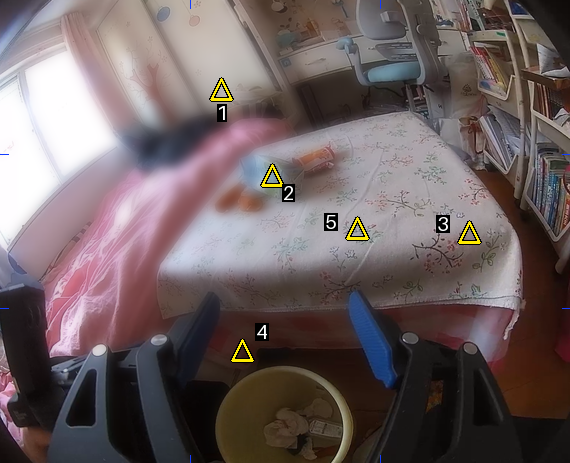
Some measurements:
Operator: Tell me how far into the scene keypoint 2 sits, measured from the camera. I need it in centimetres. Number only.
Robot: 34.3
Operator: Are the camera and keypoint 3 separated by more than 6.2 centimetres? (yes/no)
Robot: Yes
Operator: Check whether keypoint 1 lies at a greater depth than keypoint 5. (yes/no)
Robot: Yes
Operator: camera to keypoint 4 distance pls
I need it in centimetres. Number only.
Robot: 44.4
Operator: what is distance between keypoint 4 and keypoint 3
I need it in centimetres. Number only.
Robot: 47.6
